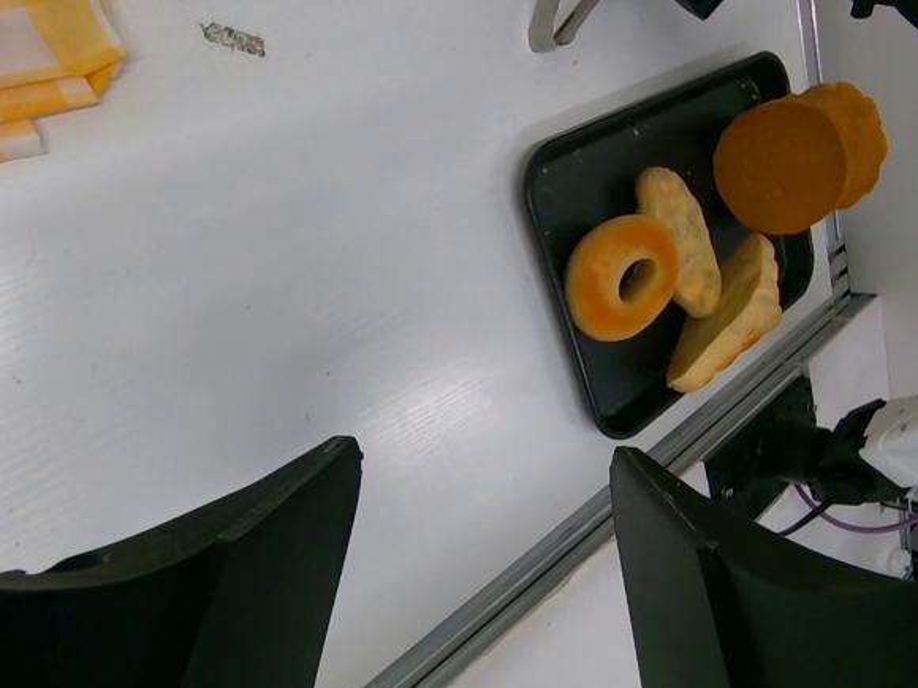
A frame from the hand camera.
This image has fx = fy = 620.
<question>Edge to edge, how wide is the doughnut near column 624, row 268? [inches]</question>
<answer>3.5 inches</answer>
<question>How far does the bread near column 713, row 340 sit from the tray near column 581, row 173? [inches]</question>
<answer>6.8 inches</answer>
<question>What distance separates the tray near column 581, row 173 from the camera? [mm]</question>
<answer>471 millimetres</answer>
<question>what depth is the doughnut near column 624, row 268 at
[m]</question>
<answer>0.451 metres</answer>
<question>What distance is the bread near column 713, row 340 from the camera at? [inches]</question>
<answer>20.2 inches</answer>
